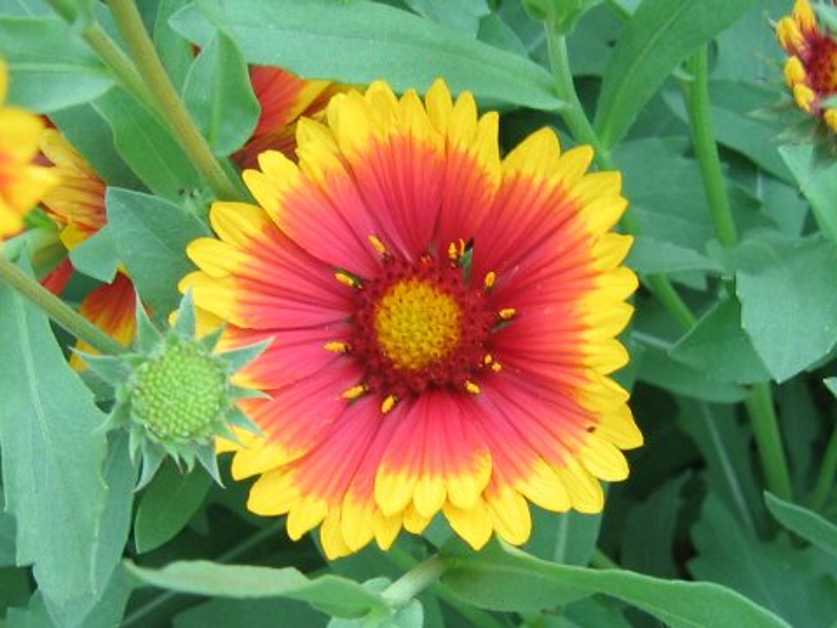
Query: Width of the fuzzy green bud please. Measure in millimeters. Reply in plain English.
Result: 15 mm wide.
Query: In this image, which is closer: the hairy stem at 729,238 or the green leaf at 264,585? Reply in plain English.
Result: Looks like the green leaf.
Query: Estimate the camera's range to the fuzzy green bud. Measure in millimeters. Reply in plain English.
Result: It's roughly 314 mm from the lens.
